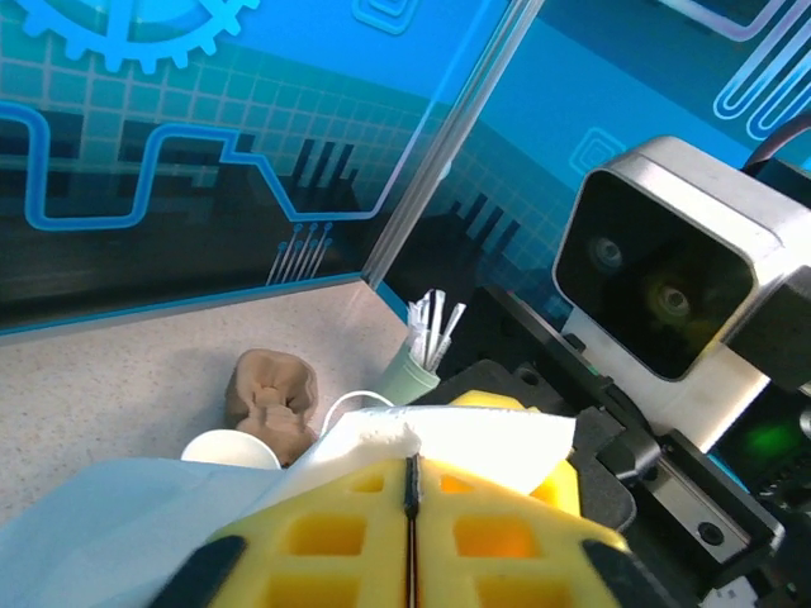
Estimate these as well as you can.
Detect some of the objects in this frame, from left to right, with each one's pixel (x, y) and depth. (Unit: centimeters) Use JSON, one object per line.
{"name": "white cup", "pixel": [233, 447], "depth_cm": 45.9}
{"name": "brown rubber object", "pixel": [271, 395], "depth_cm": 65.6}

